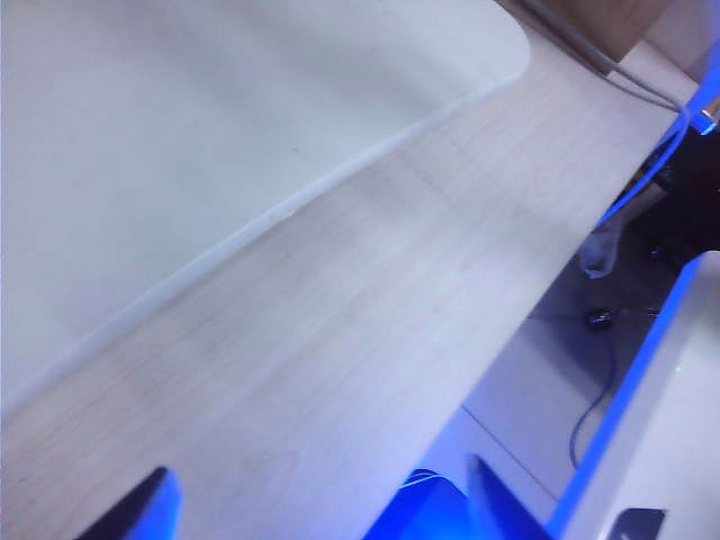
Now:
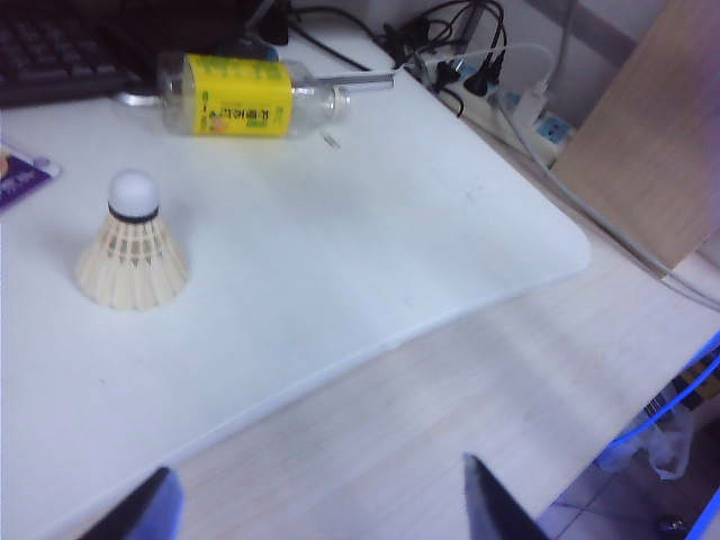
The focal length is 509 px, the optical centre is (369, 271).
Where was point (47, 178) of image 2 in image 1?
out of view
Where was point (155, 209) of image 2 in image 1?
out of view
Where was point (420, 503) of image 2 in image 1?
[347, 391]
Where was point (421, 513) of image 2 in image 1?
[349, 402]
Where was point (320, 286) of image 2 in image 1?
[170, 145]
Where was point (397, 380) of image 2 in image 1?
[305, 251]
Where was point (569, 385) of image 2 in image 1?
[509, 220]
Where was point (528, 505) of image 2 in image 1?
[469, 365]
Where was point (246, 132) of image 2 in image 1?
out of view
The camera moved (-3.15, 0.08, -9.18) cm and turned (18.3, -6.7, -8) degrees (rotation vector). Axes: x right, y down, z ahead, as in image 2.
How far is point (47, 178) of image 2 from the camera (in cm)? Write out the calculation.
In image 1: out of view, so can't triangulate
Estimated depth: about 36.8 cm
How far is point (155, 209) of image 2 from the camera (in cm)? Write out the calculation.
In image 1: out of view, so can't triangulate
Estimated depth: about 29.4 cm
